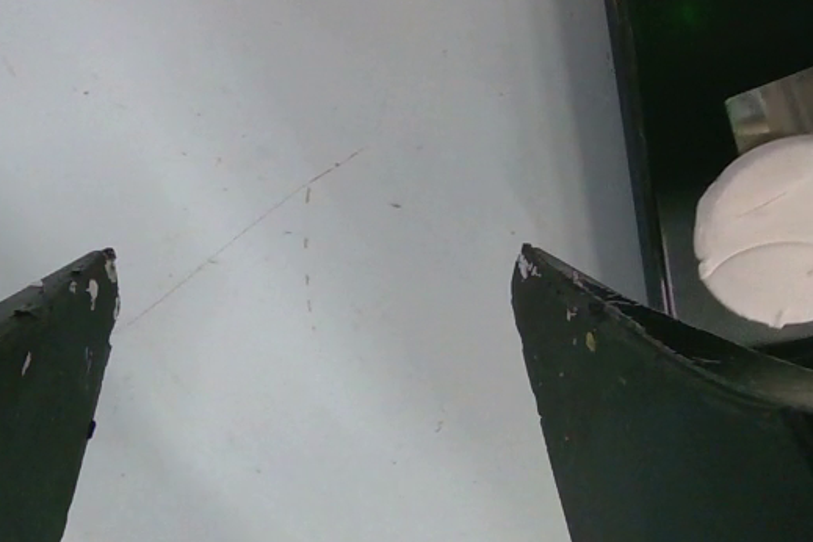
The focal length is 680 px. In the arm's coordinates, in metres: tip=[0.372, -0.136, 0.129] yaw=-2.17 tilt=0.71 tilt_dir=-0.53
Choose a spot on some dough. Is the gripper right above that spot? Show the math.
Dough: at (796, 226)
Where the gripper would land: (334, 180)
Error right in the image ≈ 0.148 m
Error up in the image ≈ -0.006 m
Image right, in the arm's axes = (cos(yaw), sin(yaw)) = (cos(-2.17), sin(-2.17)) = (-0.564, -0.826)
Image up, in the arm's axes = (-sin(yaw), cos(yaw)) = (0.826, -0.564)
Move = error right × image right + error up × image up = 0.148 × (-0.564, -0.826) + (-0.006) × (0.826, -0.564) = (-0.088, -0.119) m
Goal = tip + move = (0.372, -0.136) + (-0.088, -0.119) = (0.284, -0.255) m
Length of the move = √((-0.088)² + (-0.119)²) = 0.148 m
Lined up (within 0.02 m)? 0.148 ≥ 0.02, so no
